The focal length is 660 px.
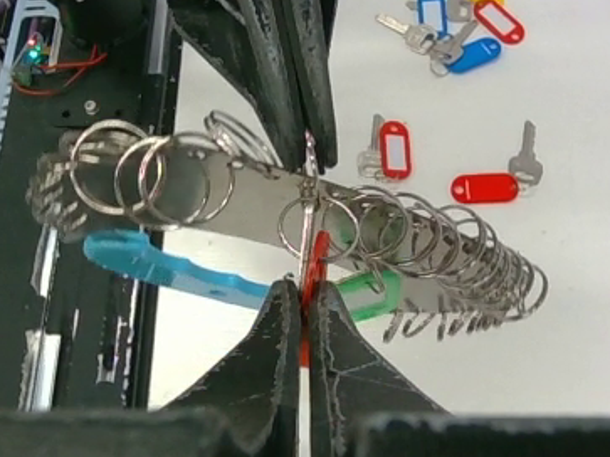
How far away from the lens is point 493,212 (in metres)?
0.466

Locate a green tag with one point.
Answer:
[370, 301]

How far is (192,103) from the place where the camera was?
0.506 meters

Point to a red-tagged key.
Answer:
(316,264)

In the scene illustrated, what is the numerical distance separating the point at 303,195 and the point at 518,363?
12.65 inches

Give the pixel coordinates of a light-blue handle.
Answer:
(182, 271)

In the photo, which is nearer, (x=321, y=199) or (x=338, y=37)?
(x=321, y=199)

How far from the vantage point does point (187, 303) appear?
0.446 m

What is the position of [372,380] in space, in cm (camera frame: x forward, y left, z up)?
(8.9, -0.9, -2.1)

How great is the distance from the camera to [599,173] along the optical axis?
1.560ft

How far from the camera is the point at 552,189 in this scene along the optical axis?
18.57 inches

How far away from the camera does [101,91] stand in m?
0.501

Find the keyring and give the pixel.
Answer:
(286, 227)

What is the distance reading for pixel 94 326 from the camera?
44.0 cm

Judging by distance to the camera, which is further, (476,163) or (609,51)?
(609,51)

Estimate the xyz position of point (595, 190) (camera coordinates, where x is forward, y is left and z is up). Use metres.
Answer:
(0.470, -0.211, 0.027)

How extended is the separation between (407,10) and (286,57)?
1.380ft

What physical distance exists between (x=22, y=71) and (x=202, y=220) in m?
0.430

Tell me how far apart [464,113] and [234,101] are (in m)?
0.177

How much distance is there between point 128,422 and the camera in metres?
0.035

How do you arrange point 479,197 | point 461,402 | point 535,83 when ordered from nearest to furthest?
point 461,402 → point 479,197 → point 535,83
